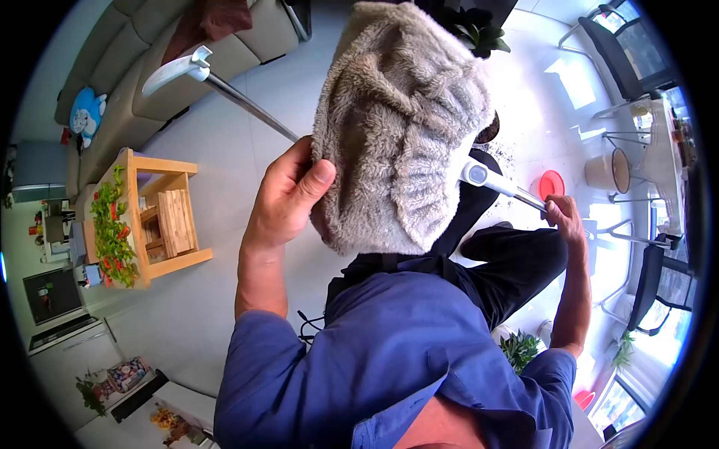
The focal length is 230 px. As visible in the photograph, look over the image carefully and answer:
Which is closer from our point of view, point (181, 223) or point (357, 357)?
point (357, 357)

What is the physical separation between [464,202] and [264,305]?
1.254 feet

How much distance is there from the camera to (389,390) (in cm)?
17.3

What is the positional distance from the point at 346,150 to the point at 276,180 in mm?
72

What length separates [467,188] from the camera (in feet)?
1.185

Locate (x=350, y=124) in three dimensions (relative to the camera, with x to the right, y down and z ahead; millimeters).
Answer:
(-3, -84, 192)

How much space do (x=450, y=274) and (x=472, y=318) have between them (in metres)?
0.148

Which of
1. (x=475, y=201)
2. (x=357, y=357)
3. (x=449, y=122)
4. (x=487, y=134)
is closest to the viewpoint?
(x=449, y=122)

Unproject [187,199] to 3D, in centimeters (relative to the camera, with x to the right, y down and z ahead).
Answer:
(-84.0, -10.7, 94.6)

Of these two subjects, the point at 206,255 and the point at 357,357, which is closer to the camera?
the point at 357,357

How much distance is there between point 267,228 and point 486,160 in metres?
0.454

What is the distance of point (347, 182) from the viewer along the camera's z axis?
8.14 inches

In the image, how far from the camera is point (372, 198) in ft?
0.675

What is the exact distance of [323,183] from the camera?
7.78 inches

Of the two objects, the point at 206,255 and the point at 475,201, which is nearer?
the point at 475,201

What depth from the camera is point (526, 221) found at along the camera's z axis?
80.6 centimetres

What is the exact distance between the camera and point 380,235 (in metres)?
0.238

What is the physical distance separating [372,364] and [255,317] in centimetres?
17.6

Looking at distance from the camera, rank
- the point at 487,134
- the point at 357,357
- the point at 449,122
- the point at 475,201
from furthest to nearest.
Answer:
the point at 487,134 → the point at 475,201 → the point at 357,357 → the point at 449,122

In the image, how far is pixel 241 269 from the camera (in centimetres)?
26.9

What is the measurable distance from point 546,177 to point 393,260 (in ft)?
2.657

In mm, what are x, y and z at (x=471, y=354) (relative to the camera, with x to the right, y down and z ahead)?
(147, 167, 221)

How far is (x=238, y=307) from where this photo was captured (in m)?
0.318
